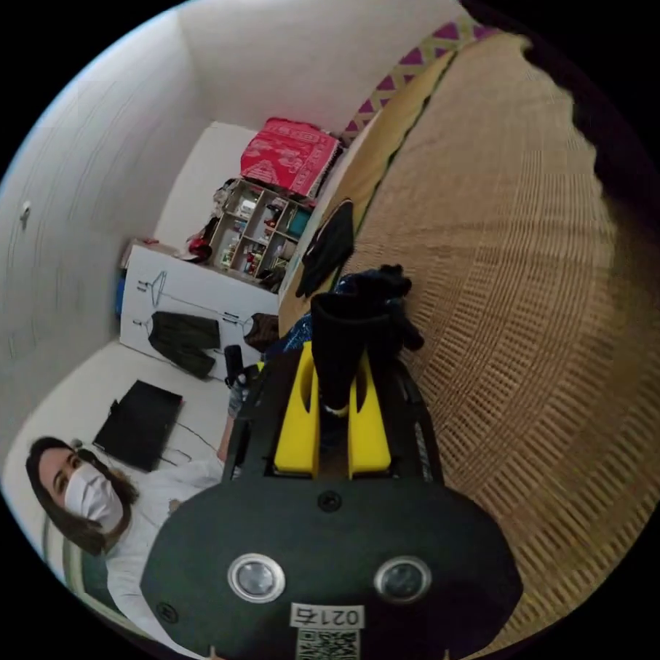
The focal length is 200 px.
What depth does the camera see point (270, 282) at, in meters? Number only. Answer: 2.29
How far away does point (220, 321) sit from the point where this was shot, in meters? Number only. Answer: 2.28
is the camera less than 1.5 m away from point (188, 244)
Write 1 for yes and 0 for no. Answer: 0
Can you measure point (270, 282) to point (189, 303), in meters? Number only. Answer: 1.01
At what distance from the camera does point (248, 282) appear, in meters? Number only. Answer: 2.27
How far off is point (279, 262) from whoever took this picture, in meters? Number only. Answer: 2.63
